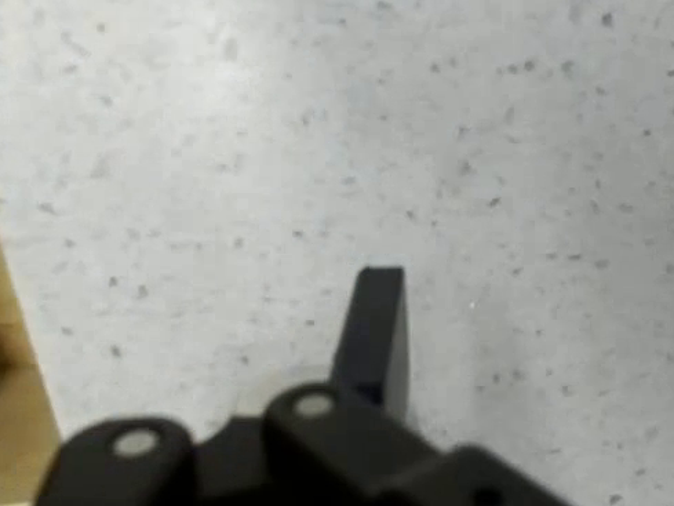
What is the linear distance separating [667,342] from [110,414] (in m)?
0.123

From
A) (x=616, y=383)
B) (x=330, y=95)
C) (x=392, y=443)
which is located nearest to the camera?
(x=392, y=443)

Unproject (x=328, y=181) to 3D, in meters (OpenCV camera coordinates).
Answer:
(-0.001, -0.015, 0.205)

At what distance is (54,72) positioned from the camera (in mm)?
202

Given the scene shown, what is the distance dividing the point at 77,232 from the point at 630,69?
116 millimetres

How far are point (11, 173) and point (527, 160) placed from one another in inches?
4.04

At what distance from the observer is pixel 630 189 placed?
0.653 ft

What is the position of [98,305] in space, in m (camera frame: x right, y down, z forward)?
(-0.049, 0.011, 0.222)

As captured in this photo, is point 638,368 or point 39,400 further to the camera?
point 39,400

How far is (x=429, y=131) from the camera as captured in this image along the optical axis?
0.652ft

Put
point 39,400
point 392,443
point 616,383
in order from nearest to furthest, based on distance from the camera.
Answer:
1. point 392,443
2. point 616,383
3. point 39,400

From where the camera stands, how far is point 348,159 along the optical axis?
20.3cm

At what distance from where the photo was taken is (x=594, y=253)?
20.6 cm

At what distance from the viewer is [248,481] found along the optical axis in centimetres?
11.4

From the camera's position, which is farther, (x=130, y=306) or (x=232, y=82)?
(x=130, y=306)

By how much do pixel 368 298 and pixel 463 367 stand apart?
0.258 ft

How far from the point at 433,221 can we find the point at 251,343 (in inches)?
1.90

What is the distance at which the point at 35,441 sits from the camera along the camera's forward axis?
1.182ft

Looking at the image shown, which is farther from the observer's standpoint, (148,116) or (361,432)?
(148,116)

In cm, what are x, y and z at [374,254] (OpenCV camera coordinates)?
(0.8, 0.0, 21.1)

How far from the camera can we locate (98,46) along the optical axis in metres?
0.199

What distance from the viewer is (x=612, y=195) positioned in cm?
20.0

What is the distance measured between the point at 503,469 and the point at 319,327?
127mm
